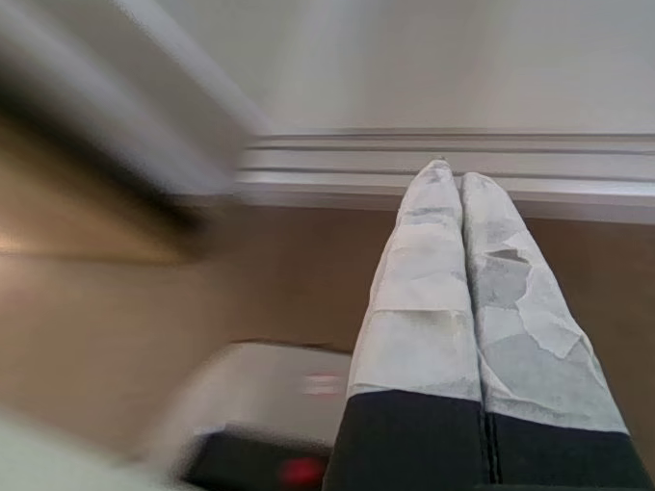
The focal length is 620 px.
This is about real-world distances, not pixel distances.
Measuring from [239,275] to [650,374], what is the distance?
26.04 inches

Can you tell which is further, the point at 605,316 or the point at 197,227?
the point at 197,227

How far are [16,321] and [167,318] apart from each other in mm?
378

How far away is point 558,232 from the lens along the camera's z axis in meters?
0.855

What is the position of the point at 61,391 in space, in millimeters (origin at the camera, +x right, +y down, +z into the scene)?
(-469, 260, 1173)

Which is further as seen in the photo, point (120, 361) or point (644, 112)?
point (120, 361)

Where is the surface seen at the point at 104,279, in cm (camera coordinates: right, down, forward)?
(-41.6, 6.4, 123.1)

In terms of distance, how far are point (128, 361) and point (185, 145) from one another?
414mm

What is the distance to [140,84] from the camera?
865mm

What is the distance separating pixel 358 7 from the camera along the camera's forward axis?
110.6 centimetres

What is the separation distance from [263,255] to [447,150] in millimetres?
375

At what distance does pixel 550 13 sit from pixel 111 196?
733mm

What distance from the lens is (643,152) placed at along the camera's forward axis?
769mm

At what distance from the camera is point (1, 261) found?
1.396 metres

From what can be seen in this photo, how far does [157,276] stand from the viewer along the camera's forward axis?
1173mm

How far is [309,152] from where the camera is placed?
3.392 ft

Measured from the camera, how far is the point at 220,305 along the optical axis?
1081mm

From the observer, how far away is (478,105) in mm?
912

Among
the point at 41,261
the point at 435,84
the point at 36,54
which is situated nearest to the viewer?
the point at 36,54

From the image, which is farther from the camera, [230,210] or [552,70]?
[230,210]

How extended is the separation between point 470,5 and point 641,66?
0.308 meters

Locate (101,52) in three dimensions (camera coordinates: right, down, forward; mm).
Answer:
(-282, -244, 809)

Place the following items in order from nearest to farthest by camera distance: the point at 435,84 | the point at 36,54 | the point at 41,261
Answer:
the point at 36,54 < the point at 435,84 < the point at 41,261
